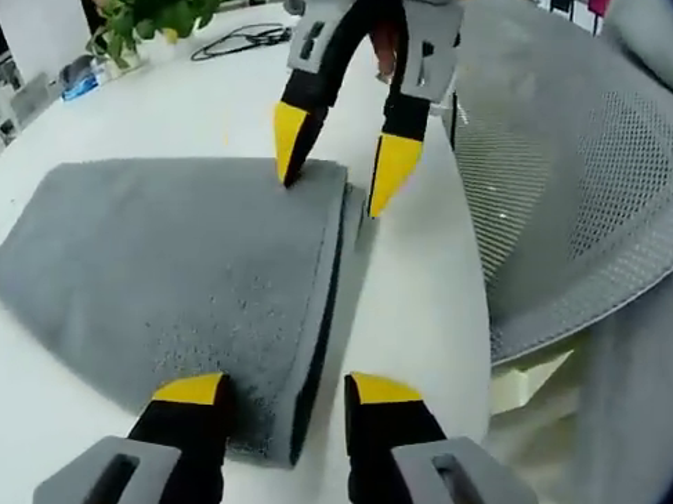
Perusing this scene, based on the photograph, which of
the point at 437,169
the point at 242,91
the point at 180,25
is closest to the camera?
the point at 437,169

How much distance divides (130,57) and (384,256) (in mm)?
799

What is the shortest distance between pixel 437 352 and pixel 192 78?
1.740ft

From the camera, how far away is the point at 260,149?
0.802 ft

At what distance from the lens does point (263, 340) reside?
126 mm

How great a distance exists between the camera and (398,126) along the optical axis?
13.8cm

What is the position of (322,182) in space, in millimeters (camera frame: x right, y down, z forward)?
(-8, -44, 184)

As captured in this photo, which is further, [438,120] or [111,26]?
[111,26]

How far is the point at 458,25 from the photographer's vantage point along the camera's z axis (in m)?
0.110

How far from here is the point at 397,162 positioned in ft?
0.475

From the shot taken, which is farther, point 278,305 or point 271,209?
point 271,209

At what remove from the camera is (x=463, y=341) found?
143 mm

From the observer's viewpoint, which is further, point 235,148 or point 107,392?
point 235,148

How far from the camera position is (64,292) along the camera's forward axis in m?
0.135

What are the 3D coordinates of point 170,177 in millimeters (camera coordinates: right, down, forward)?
(-128, -58, 197)

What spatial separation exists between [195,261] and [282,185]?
73 mm

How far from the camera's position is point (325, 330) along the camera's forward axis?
13.7 cm

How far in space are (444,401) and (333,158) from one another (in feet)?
0.642

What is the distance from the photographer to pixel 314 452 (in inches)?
4.36

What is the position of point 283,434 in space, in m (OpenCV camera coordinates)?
(-0.019, 0.074, 0.101)

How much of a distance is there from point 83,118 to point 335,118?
0.531 meters

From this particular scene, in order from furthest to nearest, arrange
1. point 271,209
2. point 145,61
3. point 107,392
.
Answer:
point 145,61 > point 271,209 > point 107,392

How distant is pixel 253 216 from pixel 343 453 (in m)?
0.139
